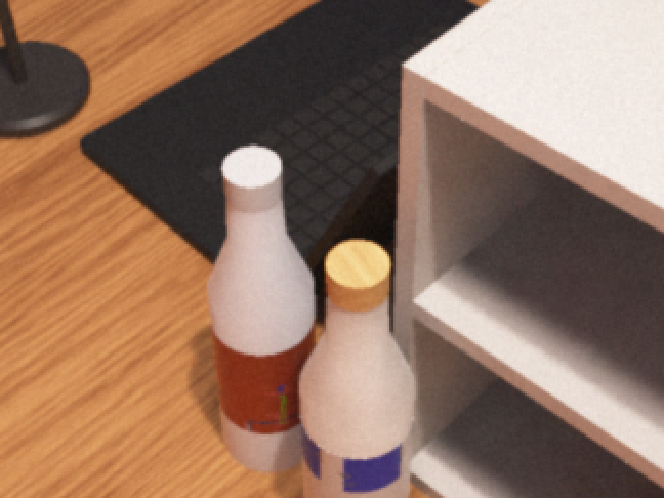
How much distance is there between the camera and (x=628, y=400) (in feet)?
2.140

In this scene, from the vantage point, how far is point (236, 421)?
788mm

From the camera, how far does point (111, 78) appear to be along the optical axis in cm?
107.6

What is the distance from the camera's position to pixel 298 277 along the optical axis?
718 mm

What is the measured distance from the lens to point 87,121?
1040 mm

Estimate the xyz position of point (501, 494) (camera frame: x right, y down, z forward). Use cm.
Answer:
(9.8, 14.4, 79.4)

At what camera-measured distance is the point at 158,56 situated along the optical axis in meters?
1.096

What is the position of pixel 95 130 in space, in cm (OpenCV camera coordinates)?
(-18.5, -9.3, 101.5)

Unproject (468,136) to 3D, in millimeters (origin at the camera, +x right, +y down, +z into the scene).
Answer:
(66, -55, 646)

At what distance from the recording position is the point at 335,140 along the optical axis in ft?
3.291

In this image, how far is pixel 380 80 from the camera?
3.451ft

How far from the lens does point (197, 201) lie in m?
0.960
